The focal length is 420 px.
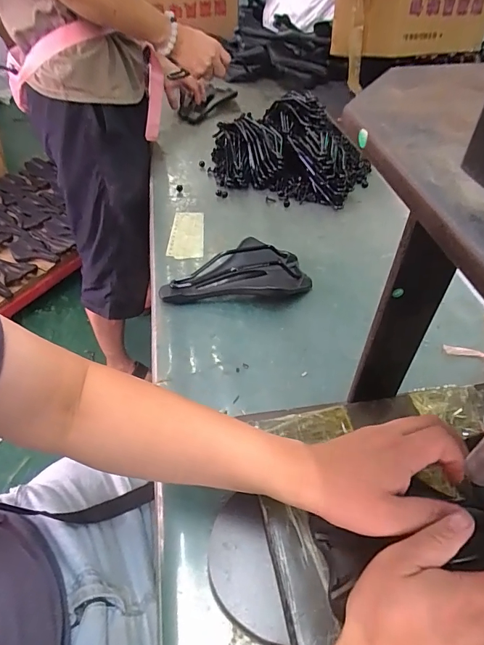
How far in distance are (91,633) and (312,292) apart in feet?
1.657

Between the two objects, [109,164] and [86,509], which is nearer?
[86,509]

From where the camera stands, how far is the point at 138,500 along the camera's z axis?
1.787 ft

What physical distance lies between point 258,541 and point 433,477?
18.2cm

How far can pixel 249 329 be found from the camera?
1.983ft

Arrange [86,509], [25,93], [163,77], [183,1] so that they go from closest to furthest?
[86,509] < [25,93] < [163,77] < [183,1]

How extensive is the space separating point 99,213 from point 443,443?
0.841m

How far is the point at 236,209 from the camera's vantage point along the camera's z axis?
2.699 feet

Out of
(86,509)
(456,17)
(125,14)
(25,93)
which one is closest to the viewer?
(86,509)

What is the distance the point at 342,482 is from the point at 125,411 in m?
0.192

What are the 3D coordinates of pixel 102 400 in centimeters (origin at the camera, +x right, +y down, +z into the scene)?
(-12.3, 6.9, 36.5)

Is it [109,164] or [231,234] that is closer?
[231,234]

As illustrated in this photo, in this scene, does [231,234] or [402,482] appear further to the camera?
[231,234]

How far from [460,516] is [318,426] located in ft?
0.545

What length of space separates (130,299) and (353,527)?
0.879m

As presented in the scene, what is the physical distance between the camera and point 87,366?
37.3 cm

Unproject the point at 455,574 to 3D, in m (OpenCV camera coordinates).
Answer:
(0.149, 0.176, 0.293)

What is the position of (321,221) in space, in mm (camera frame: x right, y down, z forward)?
(153, -193, 803)

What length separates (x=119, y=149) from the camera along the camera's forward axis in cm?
86.6

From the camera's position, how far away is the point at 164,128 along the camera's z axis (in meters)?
1.164

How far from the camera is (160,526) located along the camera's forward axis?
41.8cm

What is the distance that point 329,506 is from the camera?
335 mm

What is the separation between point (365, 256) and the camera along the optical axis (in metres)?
0.747
